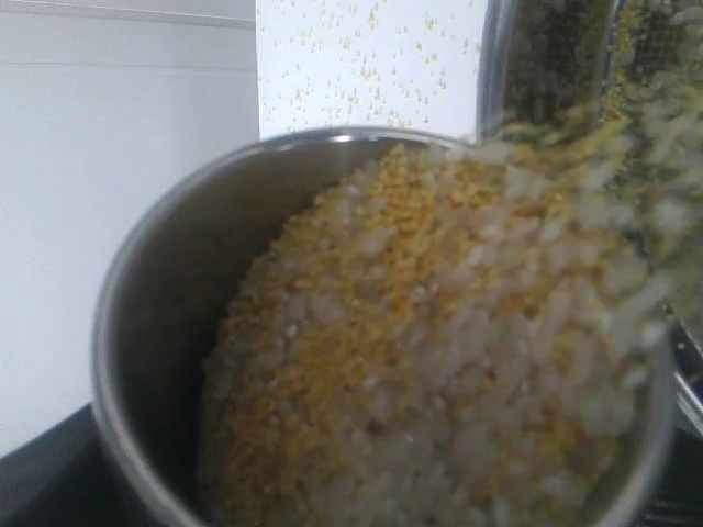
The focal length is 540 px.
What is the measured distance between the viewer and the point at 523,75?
0.132 metres

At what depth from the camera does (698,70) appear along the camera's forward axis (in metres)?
0.136

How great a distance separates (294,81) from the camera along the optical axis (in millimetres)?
310

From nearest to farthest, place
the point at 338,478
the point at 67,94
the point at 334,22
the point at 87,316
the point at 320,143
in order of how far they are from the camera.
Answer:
the point at 338,478, the point at 320,143, the point at 334,22, the point at 67,94, the point at 87,316

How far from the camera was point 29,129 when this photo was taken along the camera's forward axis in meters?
0.674

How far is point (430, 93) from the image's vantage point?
21.9cm

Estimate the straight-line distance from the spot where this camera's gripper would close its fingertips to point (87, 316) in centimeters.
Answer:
73.5

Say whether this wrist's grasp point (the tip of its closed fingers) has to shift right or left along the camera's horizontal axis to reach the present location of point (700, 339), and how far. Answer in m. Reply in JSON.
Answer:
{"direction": "right", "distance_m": 0.088}

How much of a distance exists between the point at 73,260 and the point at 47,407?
8.14 inches

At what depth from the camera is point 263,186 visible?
0.102 m

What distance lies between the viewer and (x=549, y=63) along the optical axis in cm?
13.7

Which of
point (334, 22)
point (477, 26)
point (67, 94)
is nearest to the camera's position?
point (477, 26)

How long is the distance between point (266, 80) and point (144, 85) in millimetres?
483

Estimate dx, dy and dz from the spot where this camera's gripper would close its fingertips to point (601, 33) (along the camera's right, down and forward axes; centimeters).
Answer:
(6.4, -8.5, 2.2)

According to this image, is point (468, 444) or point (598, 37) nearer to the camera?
point (468, 444)

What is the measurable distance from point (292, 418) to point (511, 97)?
3.68 inches

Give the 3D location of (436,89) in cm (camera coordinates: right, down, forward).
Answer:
(3.5, -6.0, 21.6)

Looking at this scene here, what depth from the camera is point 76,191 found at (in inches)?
28.27

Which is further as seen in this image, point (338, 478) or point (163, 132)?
point (163, 132)

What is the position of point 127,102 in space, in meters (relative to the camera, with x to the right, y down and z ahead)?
(-0.301, -0.186, 0.740)

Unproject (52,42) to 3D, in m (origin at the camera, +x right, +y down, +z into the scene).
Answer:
(-0.367, -0.243, 0.674)

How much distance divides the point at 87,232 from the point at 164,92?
0.220 metres

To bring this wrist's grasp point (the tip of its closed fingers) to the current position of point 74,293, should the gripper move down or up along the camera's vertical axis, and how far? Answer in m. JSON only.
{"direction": "down", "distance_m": 0.042}

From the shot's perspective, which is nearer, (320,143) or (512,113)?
(320,143)

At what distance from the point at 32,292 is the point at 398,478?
76.6 cm

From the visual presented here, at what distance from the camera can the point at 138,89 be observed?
746 millimetres

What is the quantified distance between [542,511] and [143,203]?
2.567ft
